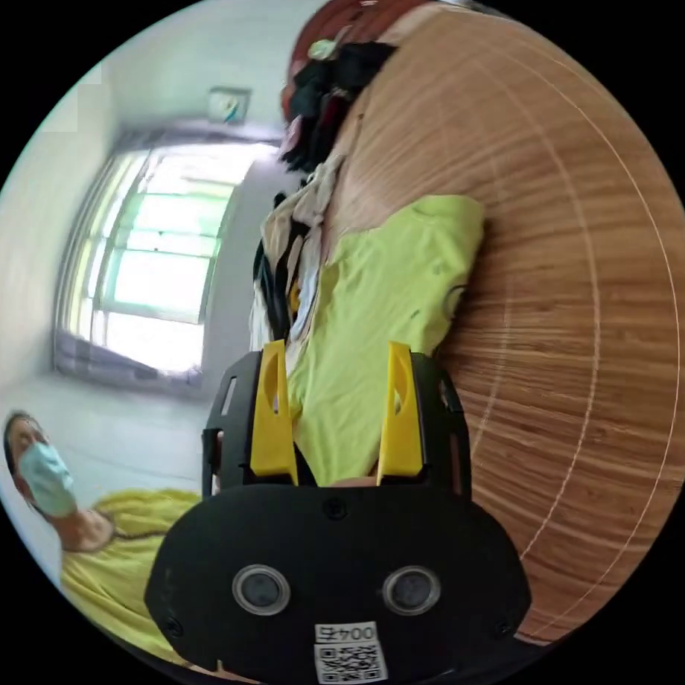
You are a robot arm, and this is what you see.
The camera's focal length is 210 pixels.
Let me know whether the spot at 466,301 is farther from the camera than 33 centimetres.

No.

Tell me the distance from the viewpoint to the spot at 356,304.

28.7 centimetres.

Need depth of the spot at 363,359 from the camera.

23.9 centimetres.

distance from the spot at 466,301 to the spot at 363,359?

12.9 centimetres.

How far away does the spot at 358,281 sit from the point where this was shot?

29.8 centimetres.

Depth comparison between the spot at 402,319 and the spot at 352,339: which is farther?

The spot at 352,339.

